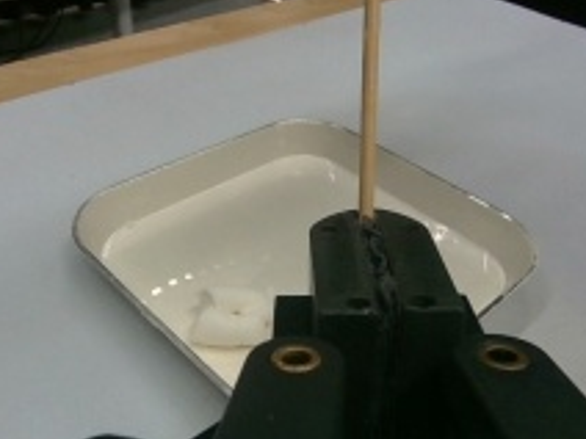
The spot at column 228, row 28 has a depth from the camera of 52 centimetres.
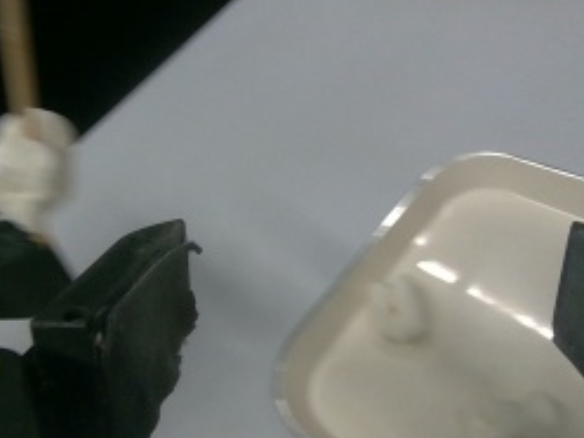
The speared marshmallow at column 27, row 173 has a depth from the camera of 12 centimetres.
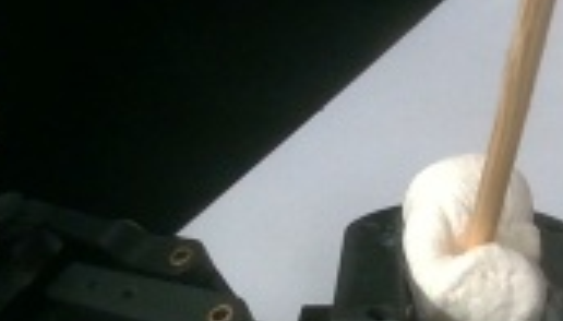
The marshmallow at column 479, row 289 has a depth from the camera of 8 centimetres.
